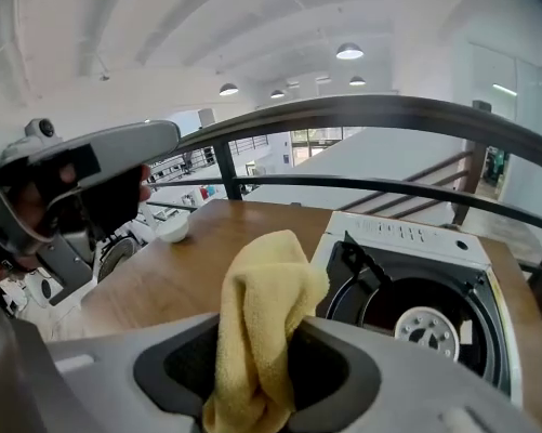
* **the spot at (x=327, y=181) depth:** 50.7 cm
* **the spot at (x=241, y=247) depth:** 36.2 cm
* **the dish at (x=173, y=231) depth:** 39.2 cm
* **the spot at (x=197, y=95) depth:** 445.5 cm
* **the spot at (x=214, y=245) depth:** 38.4 cm
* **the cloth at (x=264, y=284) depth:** 6.9 cm
